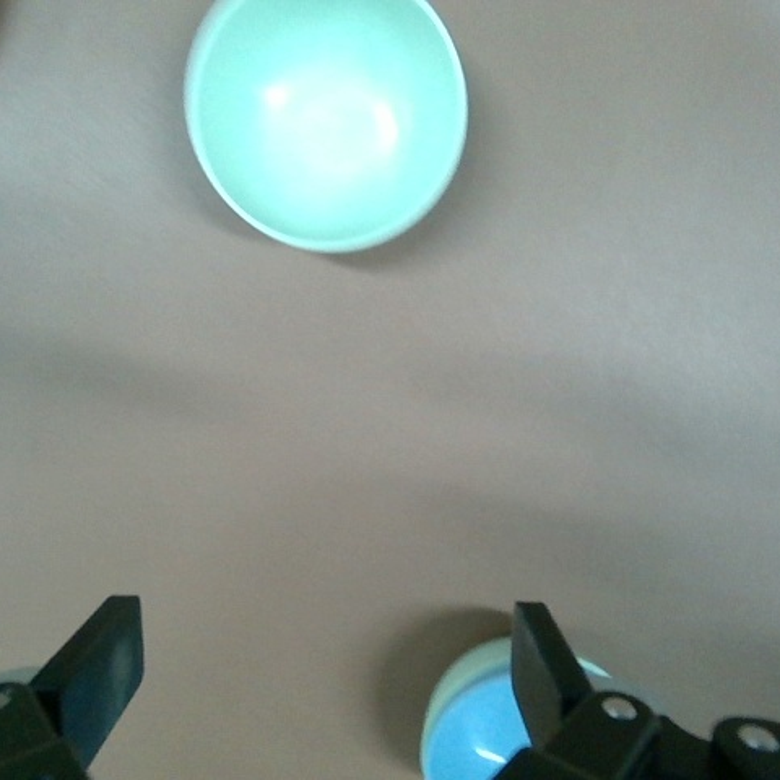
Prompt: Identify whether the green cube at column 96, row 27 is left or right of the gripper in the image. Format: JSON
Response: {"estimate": null}

